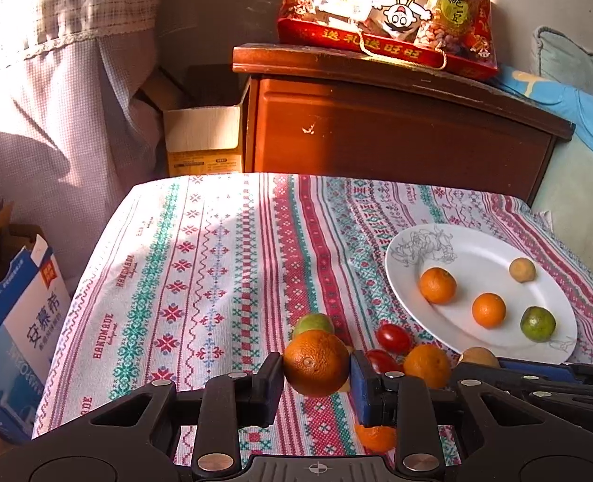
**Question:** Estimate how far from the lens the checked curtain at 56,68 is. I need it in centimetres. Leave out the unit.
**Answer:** 35.5

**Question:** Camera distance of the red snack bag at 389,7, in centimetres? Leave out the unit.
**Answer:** 47.8

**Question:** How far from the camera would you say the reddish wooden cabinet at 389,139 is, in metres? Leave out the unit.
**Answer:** 0.423

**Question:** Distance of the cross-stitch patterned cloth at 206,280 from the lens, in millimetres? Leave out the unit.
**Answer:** 280

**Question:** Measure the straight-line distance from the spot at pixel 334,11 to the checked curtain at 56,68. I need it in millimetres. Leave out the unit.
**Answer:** 436

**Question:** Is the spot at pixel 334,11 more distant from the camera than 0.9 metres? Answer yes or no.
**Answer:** No.

